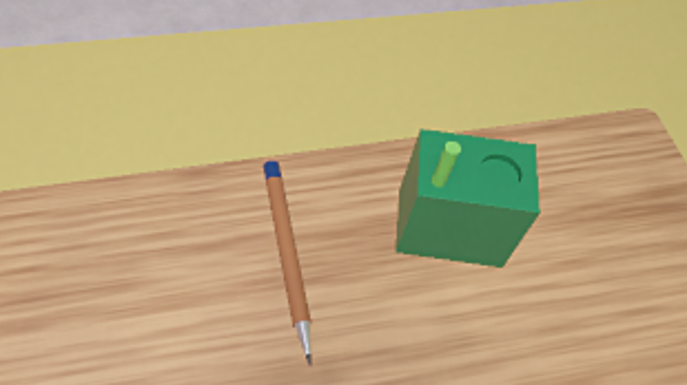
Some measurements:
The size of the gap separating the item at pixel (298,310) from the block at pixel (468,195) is 2.4 inches.
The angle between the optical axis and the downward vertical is 34°.
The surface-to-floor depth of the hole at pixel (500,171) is 0.2 inches.
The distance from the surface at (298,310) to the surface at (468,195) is 4.4 inches.
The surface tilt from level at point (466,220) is 90°.
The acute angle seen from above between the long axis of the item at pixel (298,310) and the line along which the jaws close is 80°.
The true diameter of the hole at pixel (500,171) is 0.9 inches.
